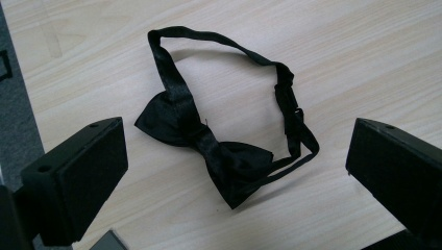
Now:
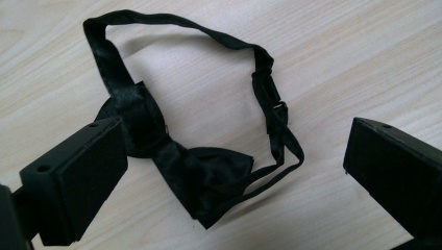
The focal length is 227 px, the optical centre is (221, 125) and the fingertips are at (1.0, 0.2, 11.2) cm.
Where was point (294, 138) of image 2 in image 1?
[311, 134]
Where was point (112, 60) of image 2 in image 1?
[167, 63]
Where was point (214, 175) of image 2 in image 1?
[242, 163]
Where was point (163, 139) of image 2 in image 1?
[203, 129]
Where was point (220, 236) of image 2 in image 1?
[239, 220]
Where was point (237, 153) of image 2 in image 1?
[259, 149]
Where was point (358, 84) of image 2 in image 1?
[358, 101]
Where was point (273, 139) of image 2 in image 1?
[290, 138]
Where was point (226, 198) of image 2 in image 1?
[252, 182]
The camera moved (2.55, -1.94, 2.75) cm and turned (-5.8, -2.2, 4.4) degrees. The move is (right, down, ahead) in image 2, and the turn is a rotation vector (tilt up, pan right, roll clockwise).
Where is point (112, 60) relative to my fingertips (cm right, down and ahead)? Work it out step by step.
Same point in image 1: (167, 63)
Lens distortion: small
With the camera's turn undone = (167, 63) rotated by (5.8, 2.2, -4.4) degrees = (169, 42)
Shift in x = 169 − 112 = 57 px
Pixels from centre = 169 − 221 = -52 px
Depth = (focal length × move right − pixels from centre × move ahead) / shift = (227 × 2.55 − (-52) × 2.75) / 57 = (578.85 − (-143)) / 57 = 721.85 / 57 = 12.7 cm
Right of the camera = (x − centre x) × depth / focal length = (112 − 221) × 12.7 / 227 = -6.1 cm
Down from the camera = (y − centre y) × depth / focal length = (60 − 125) × 12.7 / 227 = -3.6 cm
From the fingertips = (right, down, depth) − fingertips = (-6.1, -3.6, 12.7) − (1.0, 0.2, 11.2) = (-7.1, -3.8, 1.5) cm
Between the fingers? no
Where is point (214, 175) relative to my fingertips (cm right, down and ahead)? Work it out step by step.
Same point in image 1: (242, 163)
Lens distortion: small
With the camera's turn undone = (242, 163) rotated by (5.8, 2.2, -4.4) degrees = (252, 138)
Shift in x = 252 − 214 = 38 px
Pixels from centre = 252 − 221 = 31 px
Depth = (focal length × move right − pixels from centre × move ahead) / shift = (227 × 2.55 − 31 × 2.75) / 38 = (578.85 − 85.25) / 38 = 493.6 / 38 = 13.0 cm
Right of the camera = (x − centre x) × depth / focal length = (214 − 221) × 13.0 / 227 = -0.4 cm
Down from the camera = (y − centre y) × depth / focal length = (175 − 125) × 13.0 / 227 = 2.9 cm
From the fingertips = (right, down, depth) − fingertips = (-0.4, 2.9, 13.0) − (1.0, 0.2, 11.2) = (-1.4, 2.7, 1.8) cm
Between the fingers? no
